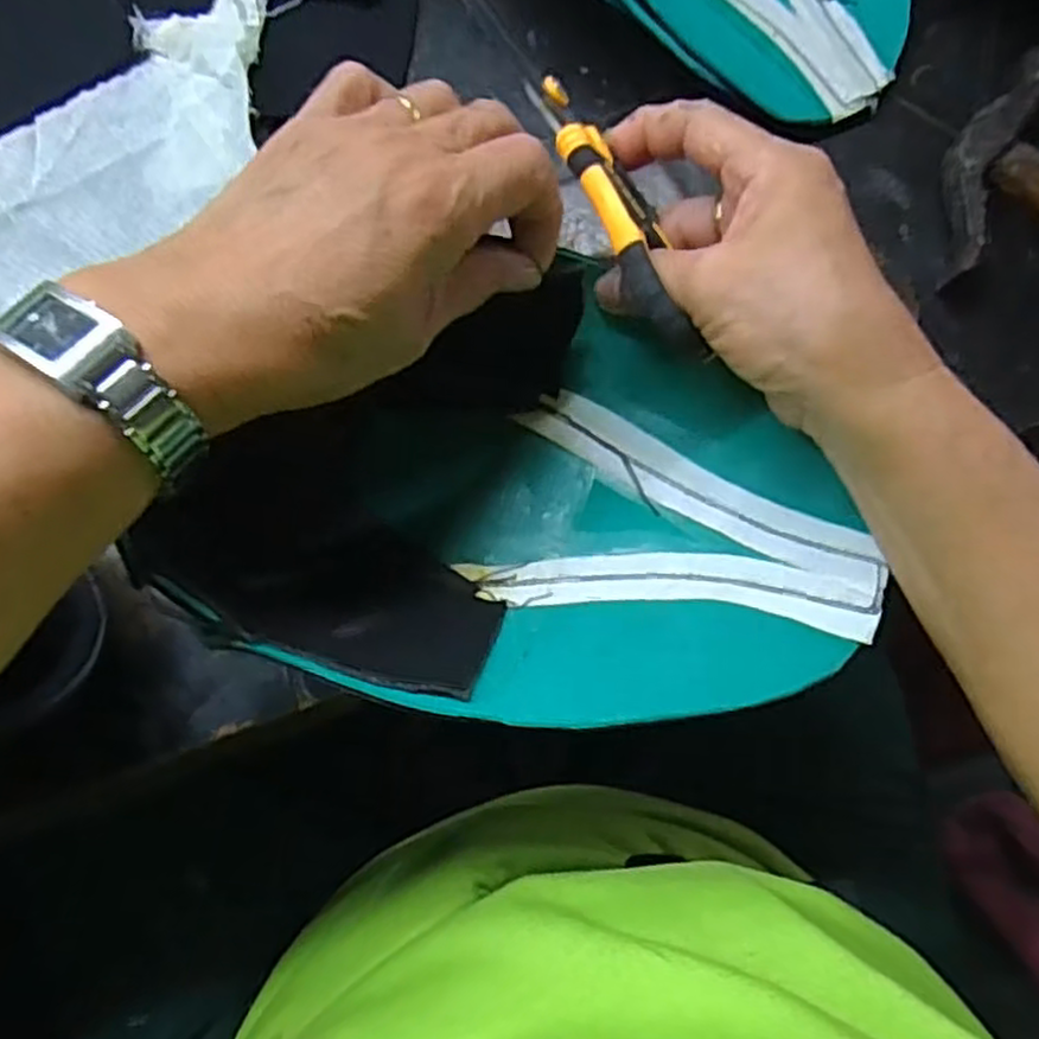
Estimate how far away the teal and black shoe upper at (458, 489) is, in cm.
29.7
